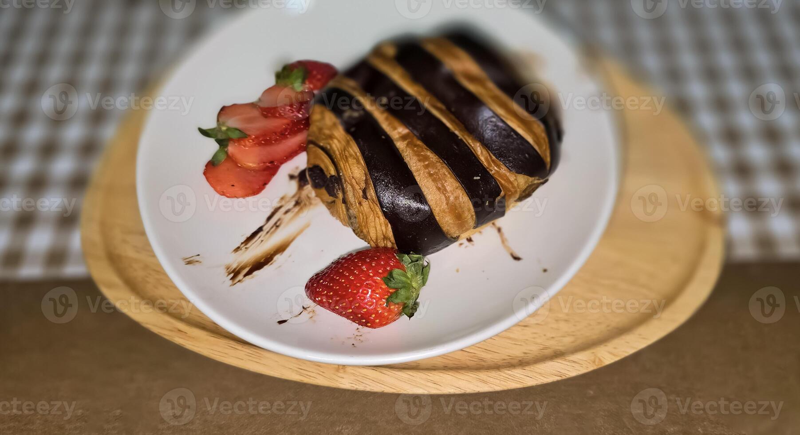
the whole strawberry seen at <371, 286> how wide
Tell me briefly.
The whole strawberry seen at <371, 286>: about 1.2 inches.
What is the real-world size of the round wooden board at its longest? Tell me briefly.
That's around 10.4 inches.
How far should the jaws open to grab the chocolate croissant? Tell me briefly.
About 3.3 inches, judging by the image.
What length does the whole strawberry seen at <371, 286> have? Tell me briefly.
Approximately 1.8 inches.
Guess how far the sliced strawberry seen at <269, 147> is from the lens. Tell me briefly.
It's 11.2 inches away.
